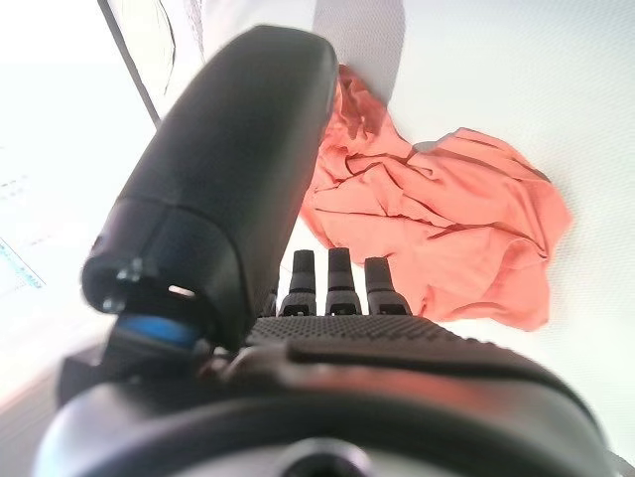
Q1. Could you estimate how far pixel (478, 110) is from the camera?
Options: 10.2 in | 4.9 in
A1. 10.2 in

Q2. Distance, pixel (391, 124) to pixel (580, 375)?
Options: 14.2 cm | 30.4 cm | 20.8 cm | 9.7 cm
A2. 30.4 cm

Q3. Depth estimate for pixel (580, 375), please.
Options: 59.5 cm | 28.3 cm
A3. 28.3 cm

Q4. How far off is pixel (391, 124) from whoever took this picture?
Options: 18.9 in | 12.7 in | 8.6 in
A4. 12.7 in

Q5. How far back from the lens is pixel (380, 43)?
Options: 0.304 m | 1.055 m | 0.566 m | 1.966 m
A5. 0.304 m

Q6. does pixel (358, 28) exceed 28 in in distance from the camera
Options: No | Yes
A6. No

